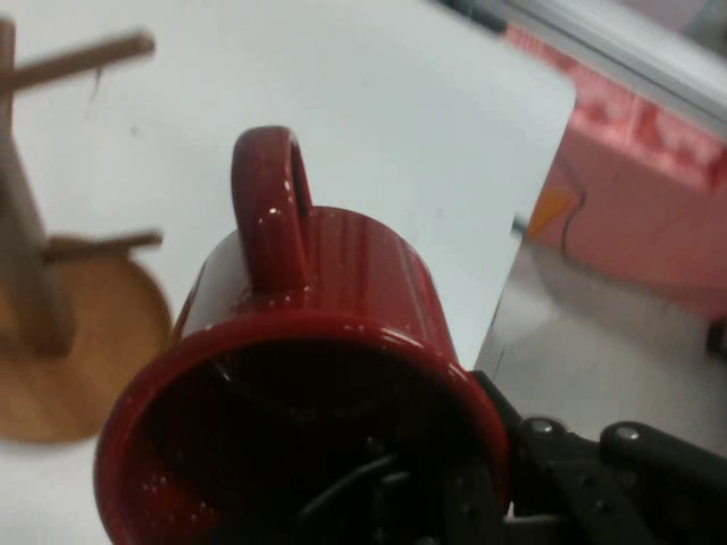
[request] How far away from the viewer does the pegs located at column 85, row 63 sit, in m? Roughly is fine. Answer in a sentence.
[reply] In camera coordinates, the pegs located at column 85, row 63 has a depth of 0.22 m.
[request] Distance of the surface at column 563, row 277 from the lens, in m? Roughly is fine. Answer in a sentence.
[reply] In camera coordinates, the surface at column 563, row 277 has a depth of 1.33 m.
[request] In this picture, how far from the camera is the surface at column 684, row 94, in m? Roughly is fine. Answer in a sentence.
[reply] Relative to the camera, the surface at column 684, row 94 sits at a depth of 0.92 m.
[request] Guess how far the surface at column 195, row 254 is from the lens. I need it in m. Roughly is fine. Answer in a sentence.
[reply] Seen from the camera, the surface at column 195, row 254 lies at a depth of 0.52 m.
